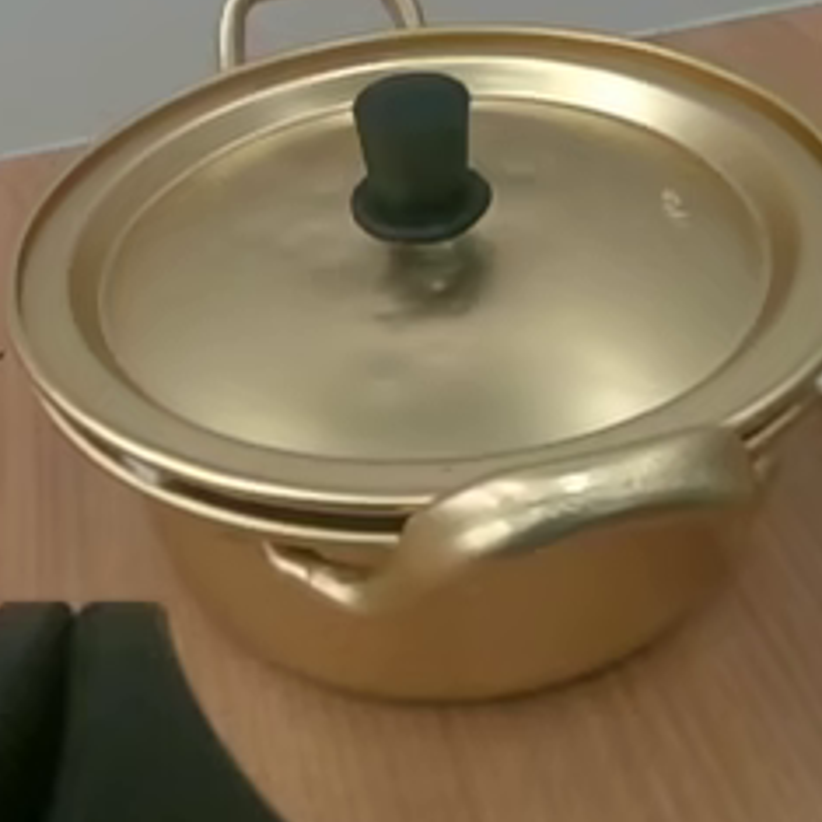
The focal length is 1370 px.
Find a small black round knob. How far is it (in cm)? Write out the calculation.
Pixel: (421, 190)
Edge pixels: (421, 75), (421, 243)
Size in the image = 243 − 75 = 168 px
True size ≈ 3.2 cm
Distance = focal length × true size / size in the image = 1370 × 3.2 / 168 = 26.1 cm
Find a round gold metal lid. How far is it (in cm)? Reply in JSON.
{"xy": [662, 271], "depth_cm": 25.5}
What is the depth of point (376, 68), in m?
0.335
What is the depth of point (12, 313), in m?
0.268
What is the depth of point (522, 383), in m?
0.235
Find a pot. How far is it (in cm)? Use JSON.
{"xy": [445, 323], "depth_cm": 24.7}
